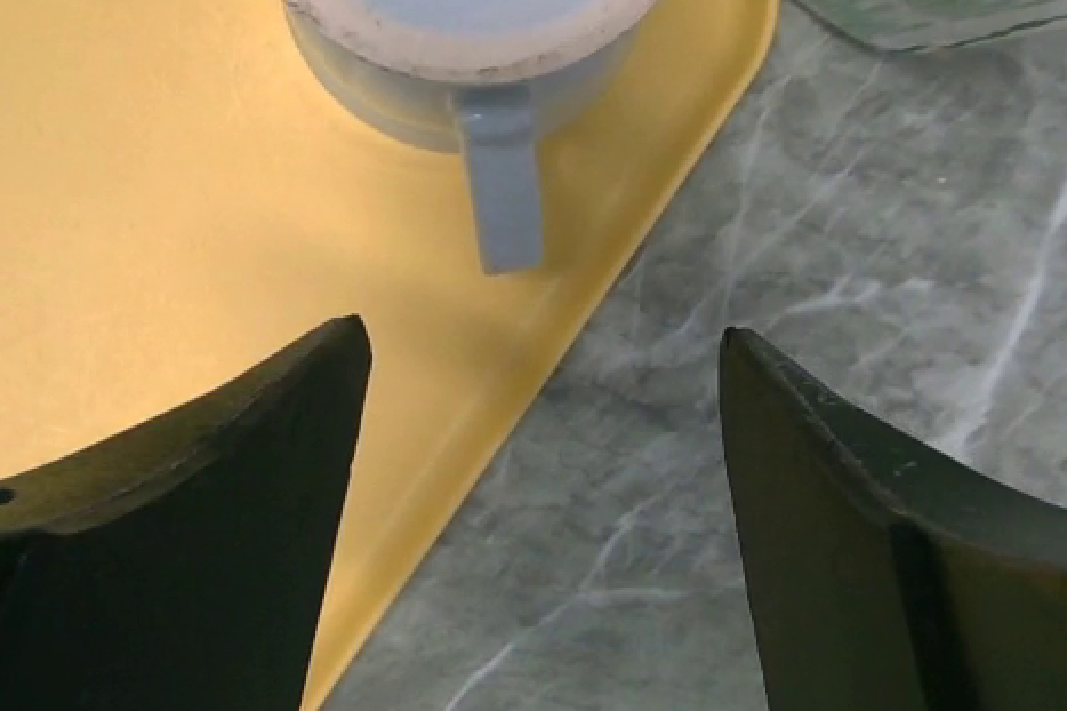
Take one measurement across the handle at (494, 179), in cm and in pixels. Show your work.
True span: about 1.2 cm
Edge pixels: (469, 184), (537, 172)
Apparent span = sqrt((537 - 469)^2 + (184 - 172)^2) = 69 px
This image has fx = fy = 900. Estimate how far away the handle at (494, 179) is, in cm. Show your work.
Depth = focal length * true span / apparent span = 900 * 1.2 / 69 = 15.7 cm
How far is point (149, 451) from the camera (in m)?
0.09
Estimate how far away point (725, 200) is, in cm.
23.1
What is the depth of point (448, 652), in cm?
23.4
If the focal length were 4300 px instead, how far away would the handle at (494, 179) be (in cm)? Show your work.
Depth = focal length * true span / apparent span = 4300 * 1.2 / 69 = 74.8 cm
